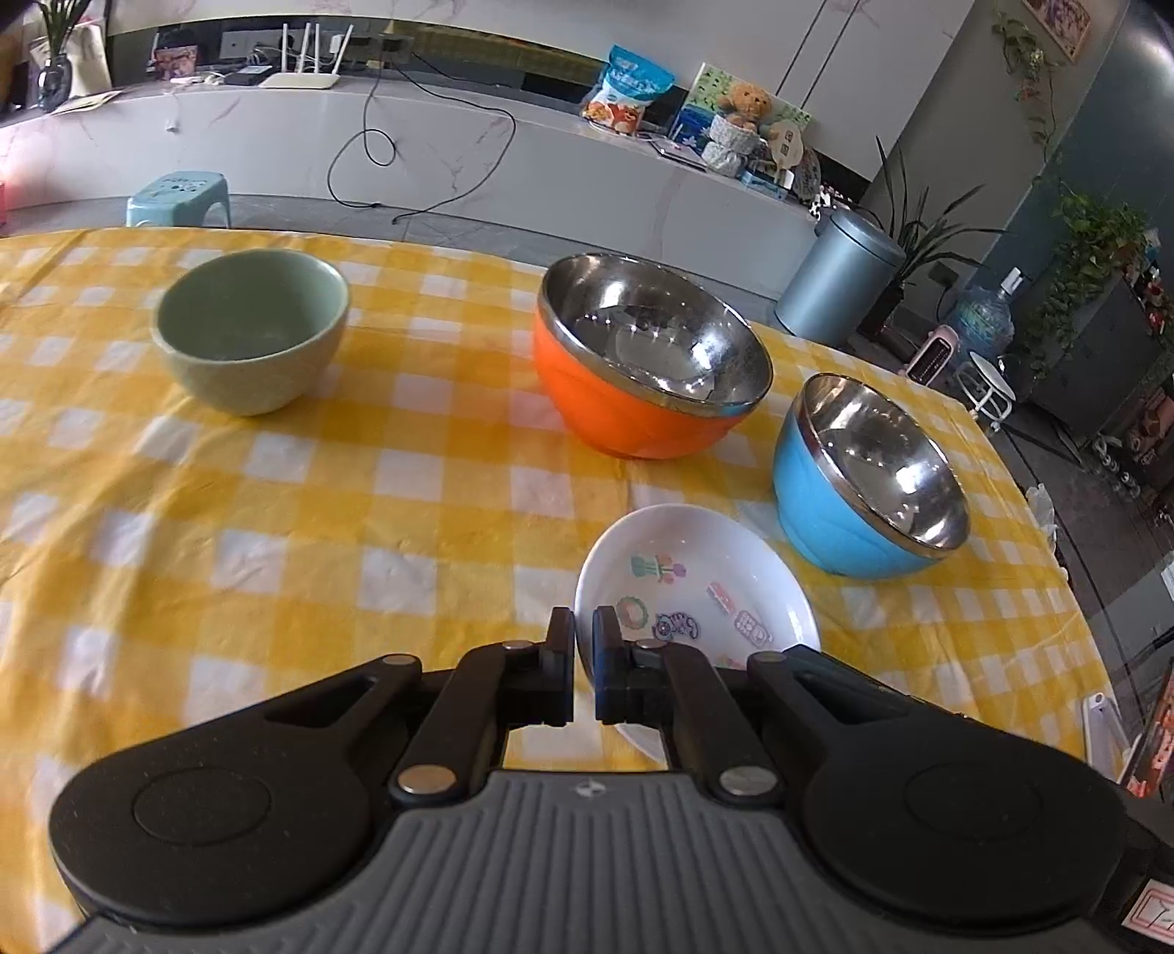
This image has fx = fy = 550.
The z-distance from the camera to the yellow checked cloth is 18.0 cm.
Edge to edge, the orange steel-lined bowl near column 625, row 409 spans 11.0 cm.
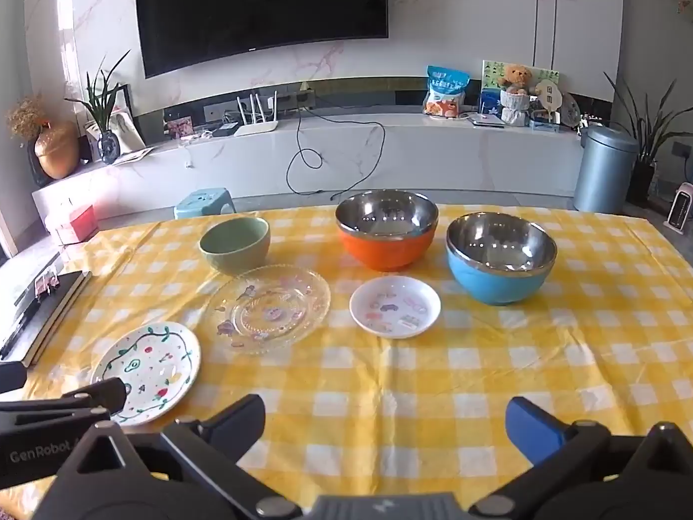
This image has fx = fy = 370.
The z-distance from the camera to the painted plate near column 273, row 305 is 43.2 cm.
